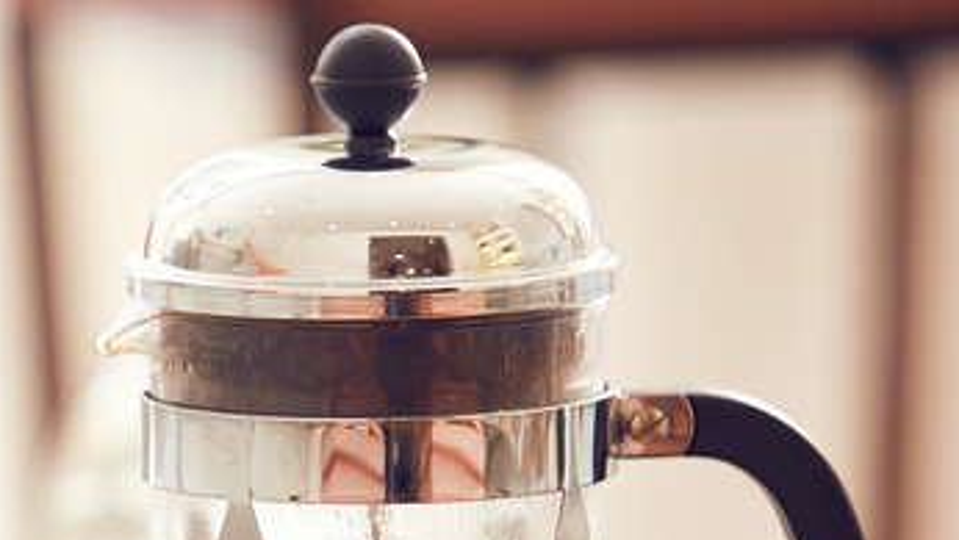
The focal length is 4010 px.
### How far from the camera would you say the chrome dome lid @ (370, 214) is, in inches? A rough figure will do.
Around 31 in.

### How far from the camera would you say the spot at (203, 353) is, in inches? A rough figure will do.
Around 31 in.

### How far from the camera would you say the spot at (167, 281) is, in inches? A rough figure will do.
Around 31 in.

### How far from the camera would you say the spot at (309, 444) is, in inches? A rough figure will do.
Around 31 in.

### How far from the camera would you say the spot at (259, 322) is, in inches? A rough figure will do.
Around 31 in.

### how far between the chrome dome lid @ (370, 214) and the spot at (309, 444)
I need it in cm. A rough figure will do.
Straight line: 5 cm.

